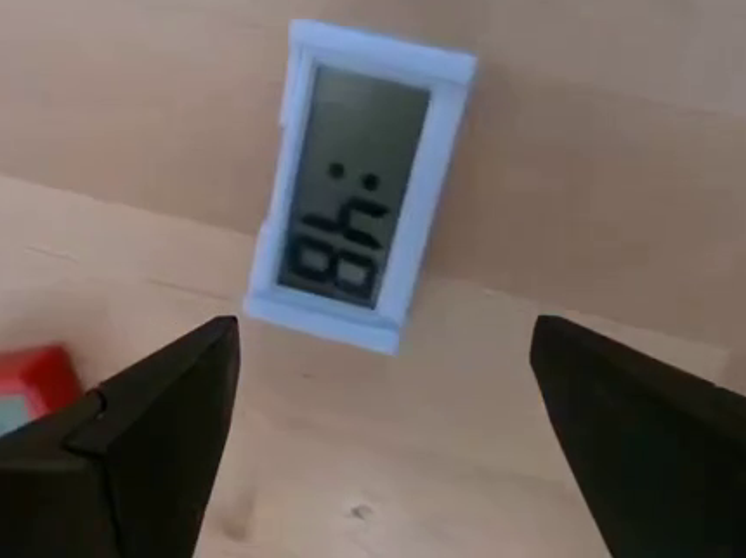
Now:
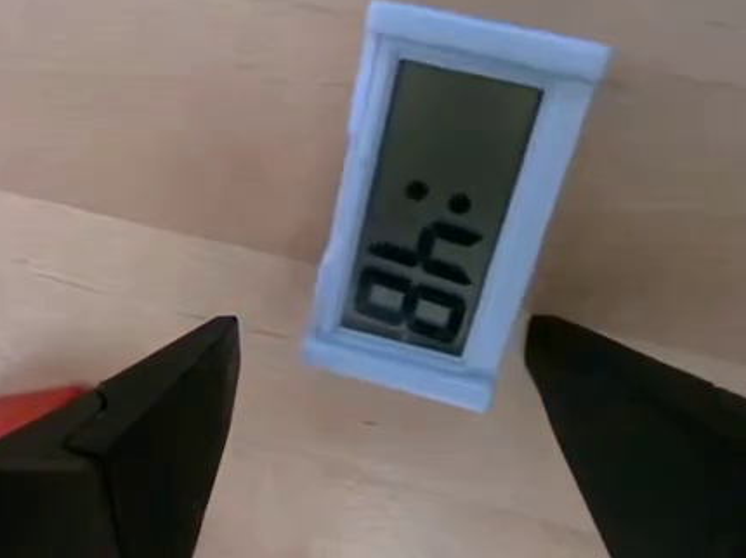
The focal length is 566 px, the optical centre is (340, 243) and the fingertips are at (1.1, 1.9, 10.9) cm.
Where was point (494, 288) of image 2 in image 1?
[398, 251]
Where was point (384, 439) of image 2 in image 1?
[314, 383]
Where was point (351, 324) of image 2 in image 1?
[287, 283]
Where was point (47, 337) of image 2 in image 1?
[31, 302]
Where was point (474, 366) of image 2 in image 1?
[384, 316]
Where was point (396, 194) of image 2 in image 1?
[320, 174]
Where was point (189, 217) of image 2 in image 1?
[152, 197]
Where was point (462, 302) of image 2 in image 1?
[374, 263]
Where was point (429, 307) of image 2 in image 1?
[348, 268]
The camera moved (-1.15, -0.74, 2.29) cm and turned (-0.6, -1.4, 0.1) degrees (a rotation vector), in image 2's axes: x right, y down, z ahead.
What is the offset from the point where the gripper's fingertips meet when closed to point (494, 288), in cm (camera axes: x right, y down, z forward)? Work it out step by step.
Match in image 1: (398, 251)
Lens distortion: small
Corrected for the turn = (398, 251) rotated by (0.6, 1.4, -0.1) degrees = (412, 245)
Parallax in x = 412 − 494 = -82 px
Pixels from centre = 412 − 340 = 72 px
Depth = (focal length × move right − pixels from centre × move ahead) ÷ parallax = (566 × (-1.15) − 72 × 2.29) ÷ (-82) = (-650.9 − 164.88) ÷ (-82) = -815.78 ÷ (-82) = 9.9 cm
Right of the camera = (x − centre x) × depth ÷ focal length = (494 − 340) × 9.9 ÷ 566 = 2.7 cm
Down from the camera = (y − centre y) × depth ÷ focal length = (288 − 243) × 9.9 ÷ 566 = 0.8 cm
From the fingertips = (right, down, depth) − fingertips = (2.7, 0.8, 9.9) − (1.1, 1.9, 10.9) = (1.6, -1.1, -1.0) cm
Is that point where the fingertips would close? maybe
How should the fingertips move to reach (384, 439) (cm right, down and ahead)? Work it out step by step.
Match in image 1: (314, 383)
Lens distortion: small
Corrected for the turn = (314, 383) rotated by (0.6, 1.4, -0.1) degrees = (328, 377)
Parallax in y = 377 − 439 = -62 px
Pixels from centre = 377 − 243 = 134 px
Depth = (focal length × move down − pixels from centre × move ahead) ÷ parallax = (566 × (-0.74) − 134 × 2.29) ÷ (-62) = (-418.84 − 306.86) ÷ (-62) = -725.7 ÷ (-62) = 11.7 cm
Right of the camera = (x − centre x) × depth ÷ focal length = (384 − 340) × 11.7 ÷ 566 = 0.9 cm
Down from the camera = (y − centre y) × depth ÷ focal length = (439 − 243) × 11.7 ÷ 566 = 4.1 cm
From the fingertips = (right, down, depth) − fingertips = (0.9, 4.1, 11.7) − (1.1, 1.9, 10.9) = (-0.2, 2.2, 0.8) cm
Is that point where the fingertips would close? no
